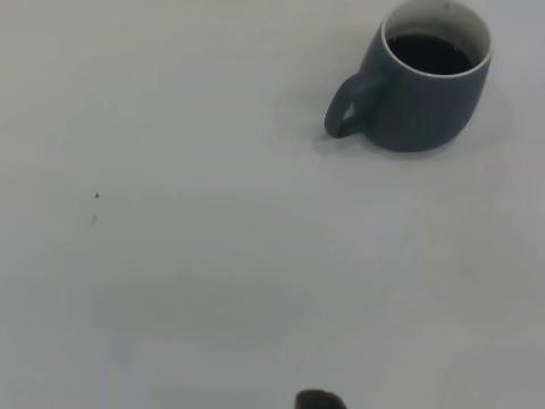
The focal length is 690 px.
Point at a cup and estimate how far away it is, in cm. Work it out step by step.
Position in the image: (414, 91)
Edges: (368, 51), (470, 117)
Size in the image = sqrt((470 - 368)**2 + (117 - 51)**2) = 121 px
Real size ~ 9.6 cm
Depth = focal length * real size / size in the image = 690 * 9.6 / 121 = 54.7 cm
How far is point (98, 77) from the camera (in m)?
0.613
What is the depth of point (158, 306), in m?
0.516
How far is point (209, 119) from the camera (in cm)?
59.0
